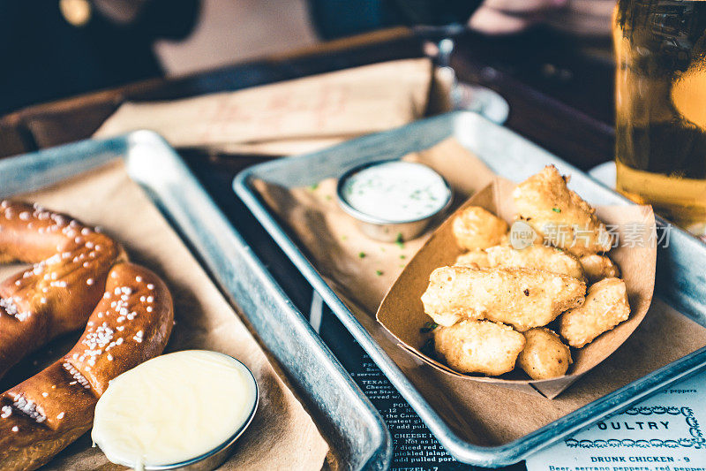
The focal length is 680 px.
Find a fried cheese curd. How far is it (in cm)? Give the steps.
Location: (501, 296)
Edges: (422, 296), (584, 294)
Size in pixels = √((584 − 422)² + (296 − 294)²) = 162 px
Real size ≈ 6.7 cm
Depth = focal length × real size ÷ size in pixels = 680 × 6.7 ÷ 162 = 28.1 cm
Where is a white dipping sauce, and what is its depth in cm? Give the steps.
Location: (174, 408)
Edges: (91, 436), (253, 380)
Size in pixels = √((253 − 91)² + (436 − 380)²) = 171 px
Real size ≈ 6.7 cm
Depth = focal length × real size ÷ size in pixels = 680 × 6.7 ÷ 171 = 26.6 cm
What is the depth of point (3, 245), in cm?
36.5
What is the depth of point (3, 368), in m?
0.30
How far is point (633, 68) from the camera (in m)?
0.31
